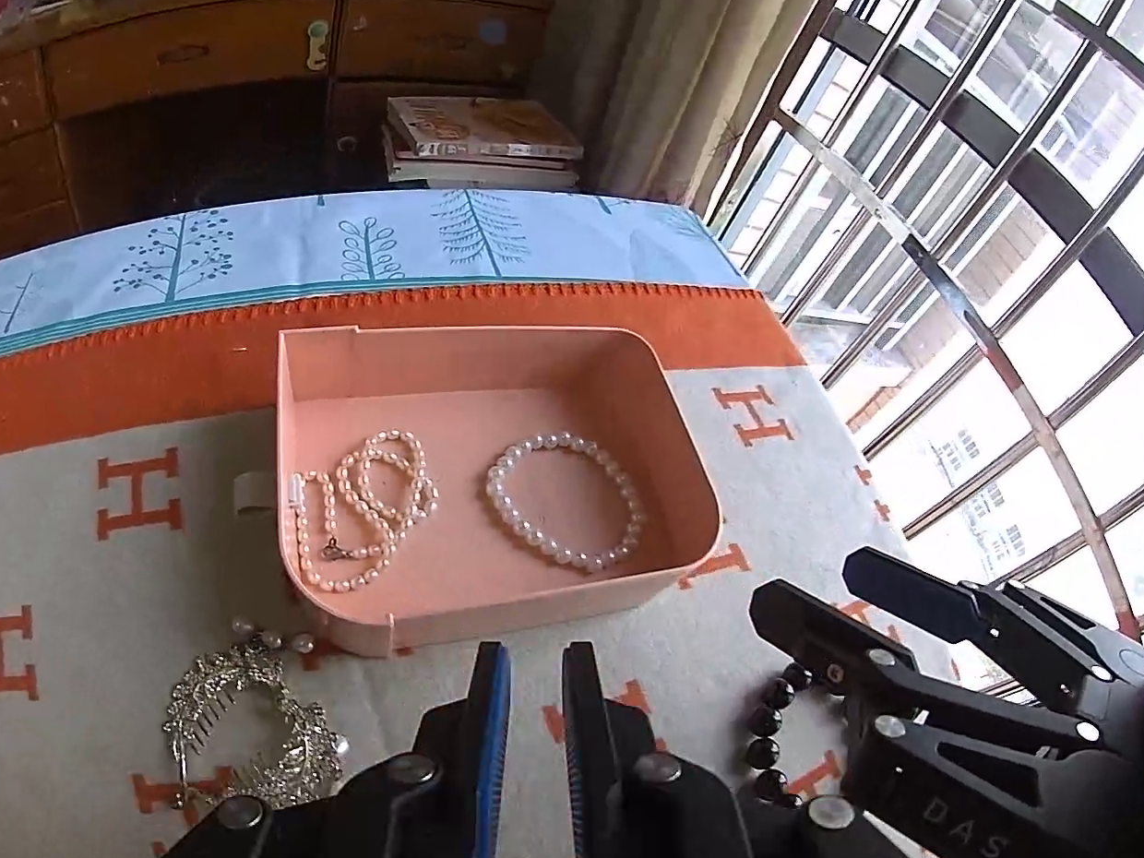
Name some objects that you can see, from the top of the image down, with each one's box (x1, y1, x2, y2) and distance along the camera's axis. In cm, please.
1. stack of books: [383, 97, 584, 190]; 60.6 cm
2. pink plastic tray: [278, 328, 721, 657]; 28.8 cm
3. white pearl necklace: [290, 429, 439, 593]; 26.2 cm
4. white pearl necklace: [486, 432, 647, 573]; 25.5 cm
5. silver hair comb: [162, 620, 348, 809]; 18.6 cm
6. black bead bracelet: [744, 662, 814, 808]; 23.4 cm

